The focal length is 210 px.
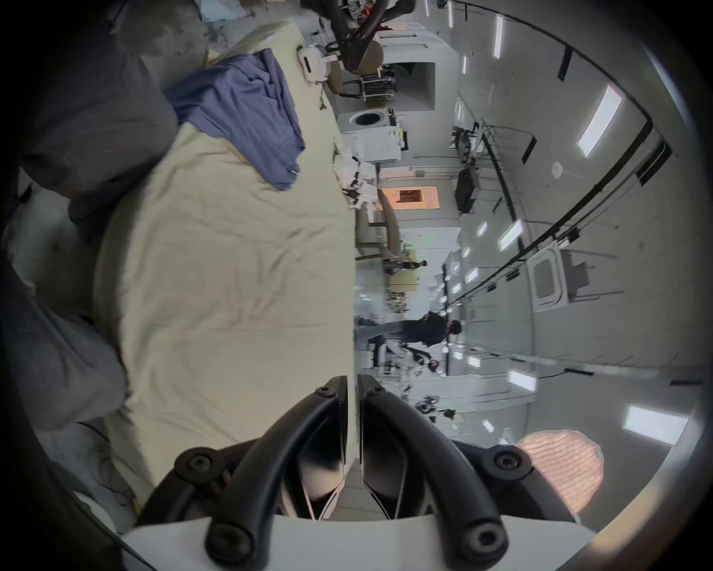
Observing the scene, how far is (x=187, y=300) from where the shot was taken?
24.2cm

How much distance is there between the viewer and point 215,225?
0.29 m

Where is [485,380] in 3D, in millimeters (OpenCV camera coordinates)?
(3929, 2900, 5268)

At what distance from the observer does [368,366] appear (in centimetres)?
354.5

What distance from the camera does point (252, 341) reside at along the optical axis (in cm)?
38.6

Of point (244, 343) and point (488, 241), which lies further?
point (488, 241)

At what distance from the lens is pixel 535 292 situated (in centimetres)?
293.5

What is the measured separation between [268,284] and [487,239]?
8.70 meters

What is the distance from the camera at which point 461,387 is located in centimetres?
536.7

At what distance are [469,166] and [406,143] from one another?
2523 millimetres

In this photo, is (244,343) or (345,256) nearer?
(244,343)

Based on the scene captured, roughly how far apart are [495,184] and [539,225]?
110.87 inches

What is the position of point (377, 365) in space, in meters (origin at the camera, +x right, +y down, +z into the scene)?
(0.419, 1.596, 4.051)

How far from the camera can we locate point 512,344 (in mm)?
6007

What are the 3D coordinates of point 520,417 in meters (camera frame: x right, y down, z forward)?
(5.524, 4.438, 4.755)

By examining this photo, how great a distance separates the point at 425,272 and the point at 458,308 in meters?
2.05

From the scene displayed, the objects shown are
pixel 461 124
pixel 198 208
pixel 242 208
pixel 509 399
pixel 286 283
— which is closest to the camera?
pixel 198 208

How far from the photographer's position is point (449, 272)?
7918mm

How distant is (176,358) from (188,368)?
26 millimetres

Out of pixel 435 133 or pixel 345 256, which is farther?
pixel 435 133

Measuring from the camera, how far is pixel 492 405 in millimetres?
4899

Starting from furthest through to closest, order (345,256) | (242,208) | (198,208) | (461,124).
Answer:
(461,124) > (345,256) > (242,208) > (198,208)

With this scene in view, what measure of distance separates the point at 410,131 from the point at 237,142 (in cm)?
817.7
